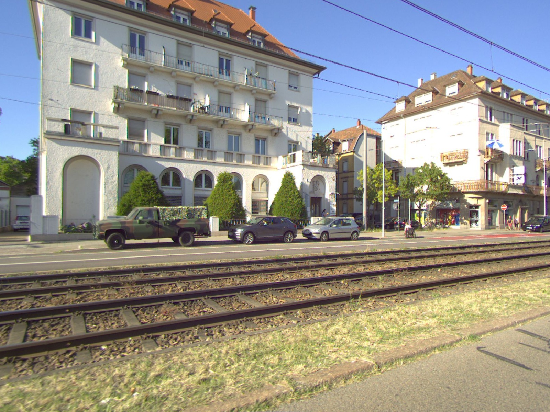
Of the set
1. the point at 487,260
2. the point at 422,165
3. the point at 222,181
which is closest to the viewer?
the point at 487,260

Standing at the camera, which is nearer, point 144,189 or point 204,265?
point 204,265

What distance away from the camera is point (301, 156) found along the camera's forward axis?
29344 mm

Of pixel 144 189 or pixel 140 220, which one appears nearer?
pixel 140 220

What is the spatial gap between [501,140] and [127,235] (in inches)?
1789

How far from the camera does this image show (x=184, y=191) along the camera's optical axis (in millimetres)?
27781

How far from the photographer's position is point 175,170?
27.8 m

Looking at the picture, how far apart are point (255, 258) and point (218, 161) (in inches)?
803

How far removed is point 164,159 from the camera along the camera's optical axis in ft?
88.4

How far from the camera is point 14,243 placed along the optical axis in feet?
51.7

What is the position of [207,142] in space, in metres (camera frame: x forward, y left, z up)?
(29.31, 5.85, 5.31)

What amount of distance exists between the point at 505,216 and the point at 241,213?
36229 mm

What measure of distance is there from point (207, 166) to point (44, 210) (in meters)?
12.5

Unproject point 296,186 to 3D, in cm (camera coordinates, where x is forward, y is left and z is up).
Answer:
(2951, -185, 162)

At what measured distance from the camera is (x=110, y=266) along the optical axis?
8926mm

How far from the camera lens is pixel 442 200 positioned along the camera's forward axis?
144 ft

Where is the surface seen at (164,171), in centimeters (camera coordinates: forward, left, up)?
(3233, 1057, 320)

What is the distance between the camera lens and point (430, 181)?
37.6 m

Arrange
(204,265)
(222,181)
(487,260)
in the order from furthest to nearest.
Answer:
(222,181) → (487,260) → (204,265)

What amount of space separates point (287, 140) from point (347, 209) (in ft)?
91.8

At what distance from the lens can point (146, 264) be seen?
9.33 metres

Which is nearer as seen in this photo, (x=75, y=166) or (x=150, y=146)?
(x=75, y=166)

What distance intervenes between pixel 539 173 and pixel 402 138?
20.6 meters
